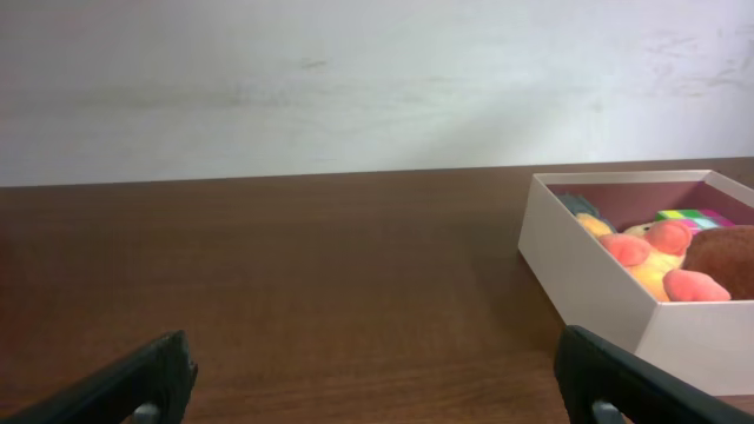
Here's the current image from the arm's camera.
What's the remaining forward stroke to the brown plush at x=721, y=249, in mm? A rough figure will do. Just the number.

181

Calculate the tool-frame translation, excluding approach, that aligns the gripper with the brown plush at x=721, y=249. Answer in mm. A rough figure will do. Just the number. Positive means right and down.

(266, 82)

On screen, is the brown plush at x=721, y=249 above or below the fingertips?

above

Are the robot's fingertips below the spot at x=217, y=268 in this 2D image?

yes

